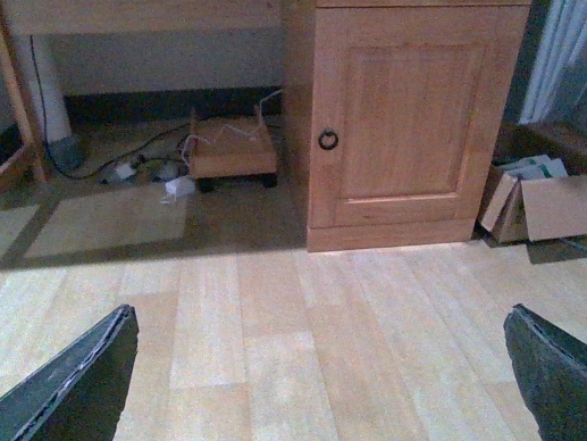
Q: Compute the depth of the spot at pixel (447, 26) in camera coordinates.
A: 848mm
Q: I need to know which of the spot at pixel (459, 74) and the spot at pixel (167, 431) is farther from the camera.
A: The spot at pixel (459, 74)
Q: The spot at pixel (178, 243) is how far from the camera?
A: 1101mm
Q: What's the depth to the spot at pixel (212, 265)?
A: 1023mm
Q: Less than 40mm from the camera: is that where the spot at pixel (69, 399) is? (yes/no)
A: No
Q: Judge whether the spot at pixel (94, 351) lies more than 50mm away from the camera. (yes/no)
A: Yes
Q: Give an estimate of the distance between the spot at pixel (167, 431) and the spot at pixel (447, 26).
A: 848mm
